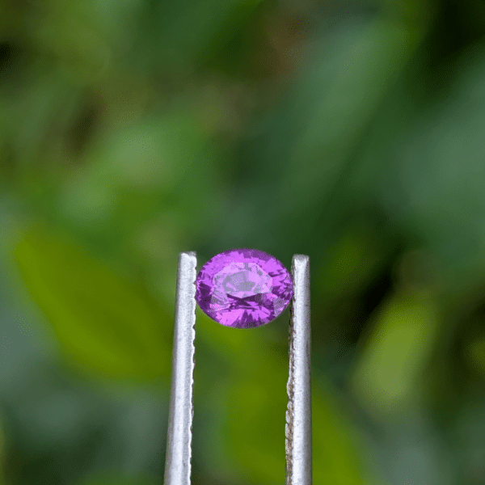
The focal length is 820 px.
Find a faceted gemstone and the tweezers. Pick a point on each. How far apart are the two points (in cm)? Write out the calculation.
Faceted gemstone: at (243, 288), depth ≈ 5.2 cm
Tweezers: at (187, 381), depth ≈ 5.0 cm
Offset across the image ≈ 0.7 cm
Depth offset = 5.2 - 5.0 = 0.2 cm
Distance = √(offset across the image² + depth offset²) = √(0.7² + 0.2²) = 0.7 cm
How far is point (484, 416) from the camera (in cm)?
7.5
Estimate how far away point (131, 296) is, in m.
0.069
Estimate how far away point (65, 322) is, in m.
0.067
